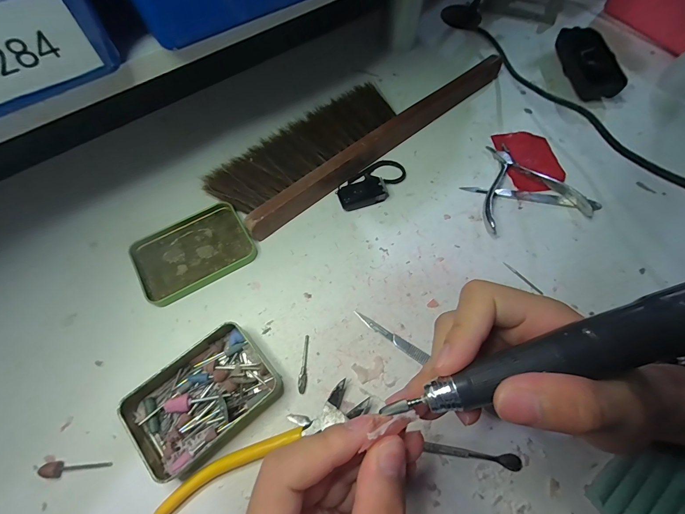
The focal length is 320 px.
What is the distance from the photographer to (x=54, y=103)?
20.1 centimetres

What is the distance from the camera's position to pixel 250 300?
28.2 centimetres

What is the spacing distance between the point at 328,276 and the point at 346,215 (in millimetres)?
68

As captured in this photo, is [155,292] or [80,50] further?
[155,292]

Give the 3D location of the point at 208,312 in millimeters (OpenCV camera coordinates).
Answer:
(-114, 47, 277)

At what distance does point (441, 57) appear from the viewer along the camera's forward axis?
1.442 ft

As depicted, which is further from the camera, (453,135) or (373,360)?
(453,135)

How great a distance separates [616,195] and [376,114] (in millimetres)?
268

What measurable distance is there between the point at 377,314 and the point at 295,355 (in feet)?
0.250

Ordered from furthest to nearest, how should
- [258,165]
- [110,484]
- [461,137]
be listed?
[461,137]
[258,165]
[110,484]

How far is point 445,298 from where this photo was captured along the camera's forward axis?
280mm

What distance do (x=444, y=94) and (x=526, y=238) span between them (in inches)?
7.70

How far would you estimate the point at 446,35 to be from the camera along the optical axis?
1.510 ft

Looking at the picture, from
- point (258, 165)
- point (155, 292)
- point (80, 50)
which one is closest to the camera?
point (80, 50)

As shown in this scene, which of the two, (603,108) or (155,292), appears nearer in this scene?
(155,292)

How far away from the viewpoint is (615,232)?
312 millimetres

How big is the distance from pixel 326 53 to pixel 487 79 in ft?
0.718

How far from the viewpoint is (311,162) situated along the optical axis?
321mm

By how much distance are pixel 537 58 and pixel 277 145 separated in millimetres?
377

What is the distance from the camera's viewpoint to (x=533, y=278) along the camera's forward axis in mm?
287

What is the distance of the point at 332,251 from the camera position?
0.994 ft

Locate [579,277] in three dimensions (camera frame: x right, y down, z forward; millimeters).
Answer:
(217, 19, 290)

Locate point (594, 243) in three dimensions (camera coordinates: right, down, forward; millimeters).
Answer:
(243, -13, 305)
